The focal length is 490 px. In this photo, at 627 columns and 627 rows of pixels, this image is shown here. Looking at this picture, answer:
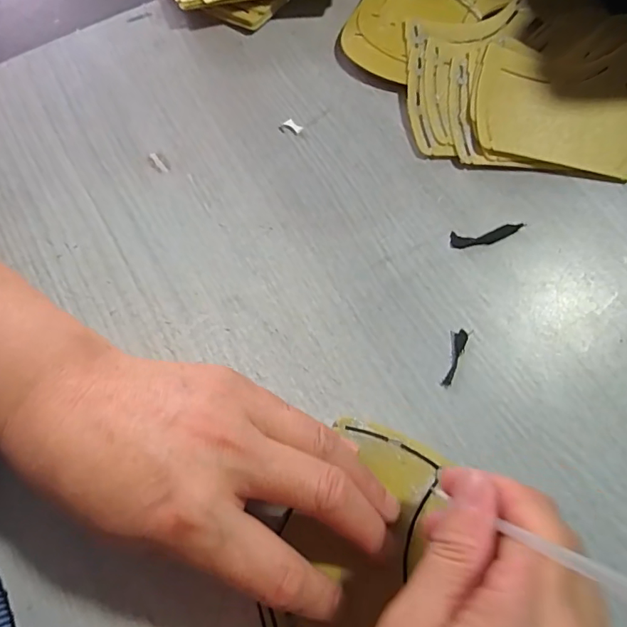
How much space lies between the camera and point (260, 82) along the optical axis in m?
0.32

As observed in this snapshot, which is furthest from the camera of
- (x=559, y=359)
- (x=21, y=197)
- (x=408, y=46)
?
(x=408, y=46)

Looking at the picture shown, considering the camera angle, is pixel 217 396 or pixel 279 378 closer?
pixel 217 396

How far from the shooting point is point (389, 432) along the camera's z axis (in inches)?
9.55

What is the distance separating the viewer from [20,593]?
0.729 feet

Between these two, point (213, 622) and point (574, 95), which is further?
point (574, 95)

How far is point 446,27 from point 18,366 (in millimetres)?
319

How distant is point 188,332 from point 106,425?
0.263ft

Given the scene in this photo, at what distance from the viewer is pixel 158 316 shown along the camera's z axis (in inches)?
10.51

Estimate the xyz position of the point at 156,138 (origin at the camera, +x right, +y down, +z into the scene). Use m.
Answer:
(-0.097, -0.108, 0.304)

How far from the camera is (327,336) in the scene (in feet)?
0.86

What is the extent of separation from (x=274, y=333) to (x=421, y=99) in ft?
0.58

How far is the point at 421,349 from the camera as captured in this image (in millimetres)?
261

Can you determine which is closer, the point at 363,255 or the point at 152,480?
the point at 152,480

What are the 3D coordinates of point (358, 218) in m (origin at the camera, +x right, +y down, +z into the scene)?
(0.026, -0.056, 0.287)

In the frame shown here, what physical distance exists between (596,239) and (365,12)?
0.693 ft

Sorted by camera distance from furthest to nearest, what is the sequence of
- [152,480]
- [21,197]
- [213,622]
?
[21,197], [213,622], [152,480]

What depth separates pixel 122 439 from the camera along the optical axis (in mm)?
188

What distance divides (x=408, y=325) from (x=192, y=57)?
0.23 m

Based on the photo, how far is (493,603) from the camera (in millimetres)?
142

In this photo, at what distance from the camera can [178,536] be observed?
173mm

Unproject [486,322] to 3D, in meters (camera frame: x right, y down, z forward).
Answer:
(0.093, 0.005, 0.264)

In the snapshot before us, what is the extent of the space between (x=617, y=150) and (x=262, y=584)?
304mm
